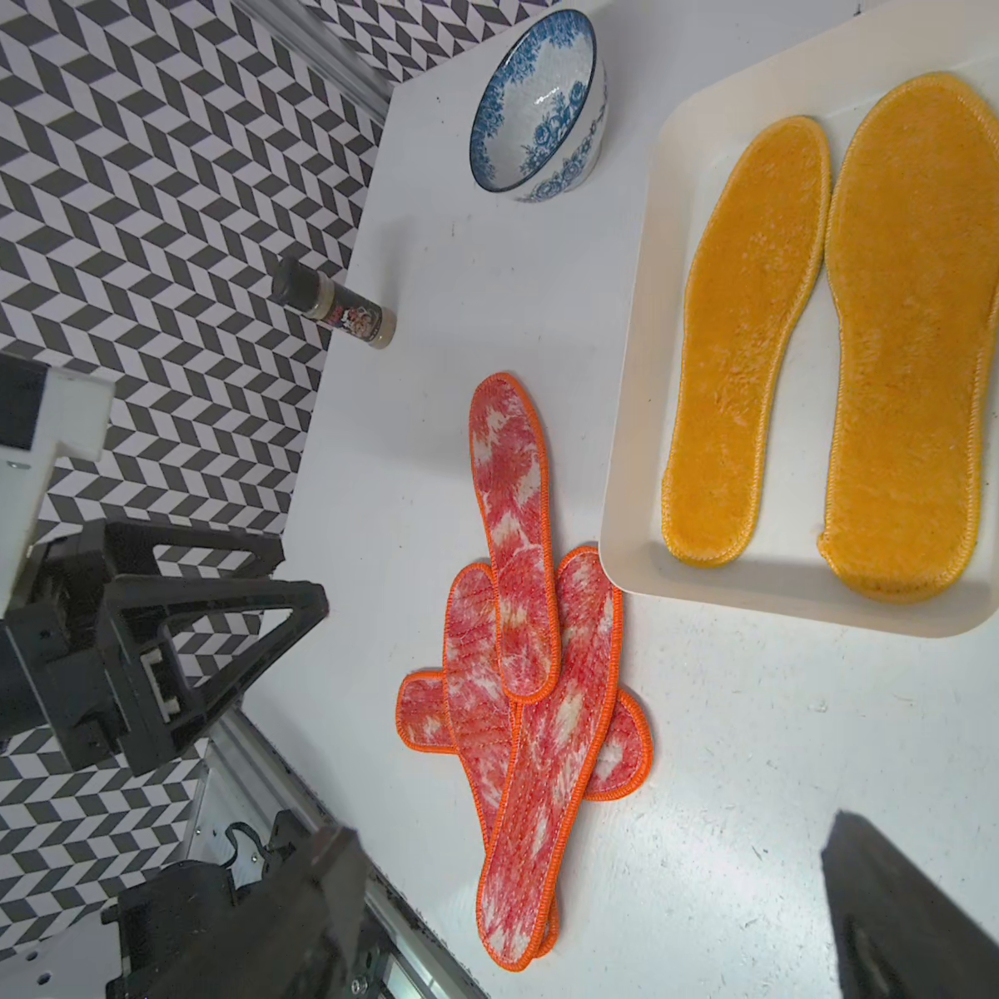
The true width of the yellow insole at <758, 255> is 6 centimetres.
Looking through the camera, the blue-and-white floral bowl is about 43 centimetres away.
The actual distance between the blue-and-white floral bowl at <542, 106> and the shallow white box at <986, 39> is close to 28 centimetres.
